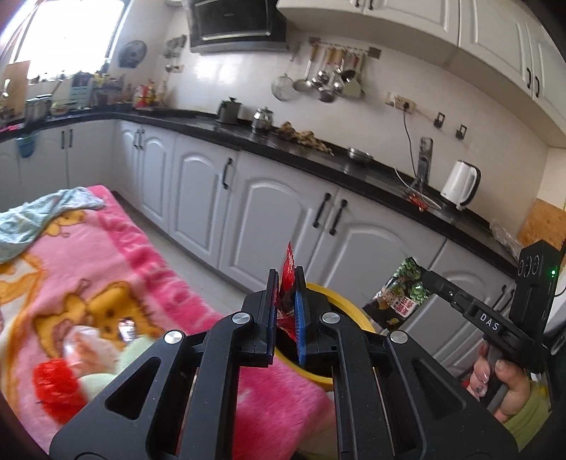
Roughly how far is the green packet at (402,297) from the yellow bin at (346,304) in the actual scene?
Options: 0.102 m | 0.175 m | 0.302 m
0.302 m
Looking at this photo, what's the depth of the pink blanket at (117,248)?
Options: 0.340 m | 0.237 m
0.340 m
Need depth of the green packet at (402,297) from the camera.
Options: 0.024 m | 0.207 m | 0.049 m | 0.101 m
0.207 m
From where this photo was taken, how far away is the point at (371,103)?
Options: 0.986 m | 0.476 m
0.986 m
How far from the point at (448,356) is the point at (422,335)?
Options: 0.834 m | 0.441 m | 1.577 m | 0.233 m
0.233 m
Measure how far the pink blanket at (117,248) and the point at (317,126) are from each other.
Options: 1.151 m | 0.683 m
1.151 m
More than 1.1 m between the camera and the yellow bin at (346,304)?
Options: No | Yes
No
